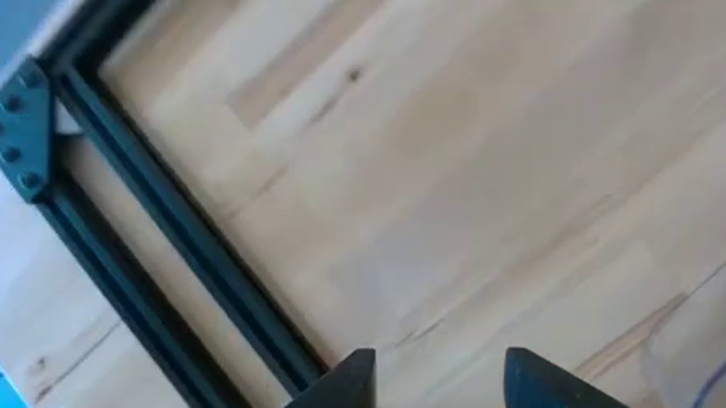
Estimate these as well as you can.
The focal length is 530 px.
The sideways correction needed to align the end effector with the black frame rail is 209 mm to the left.
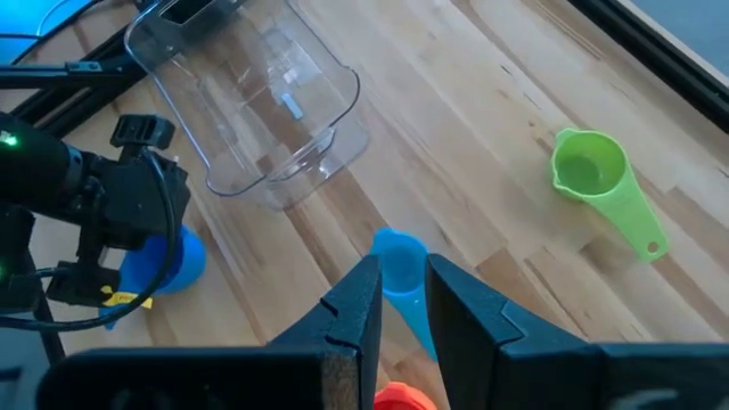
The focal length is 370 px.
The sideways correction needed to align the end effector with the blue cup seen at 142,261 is 251 mm to the left.
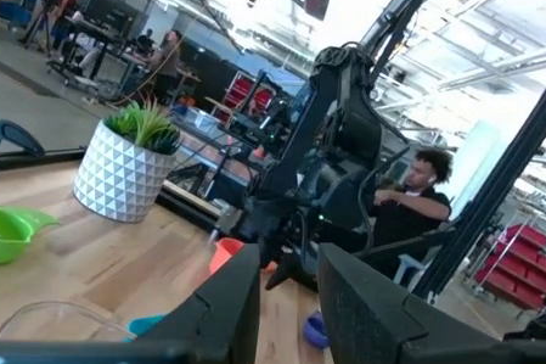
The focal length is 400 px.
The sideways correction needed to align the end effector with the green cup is 288 mm to the left.
